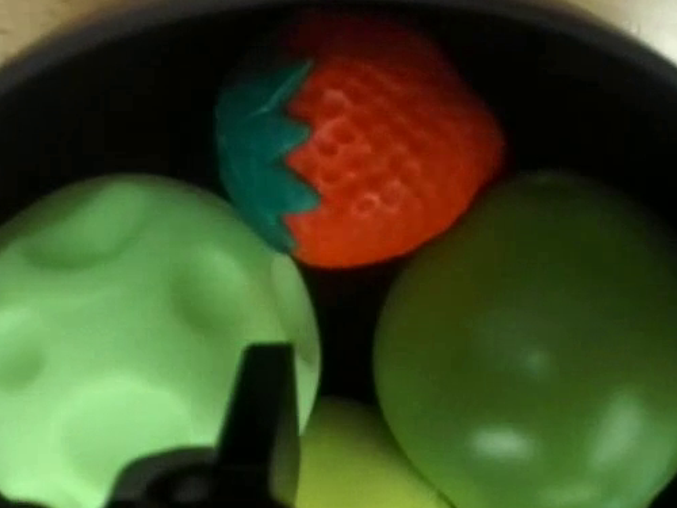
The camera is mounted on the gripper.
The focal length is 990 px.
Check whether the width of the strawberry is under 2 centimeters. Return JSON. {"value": false}
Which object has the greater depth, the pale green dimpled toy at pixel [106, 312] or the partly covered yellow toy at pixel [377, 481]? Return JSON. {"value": "partly covered yellow toy"}
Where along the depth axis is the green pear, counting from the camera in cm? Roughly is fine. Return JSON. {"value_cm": 16}
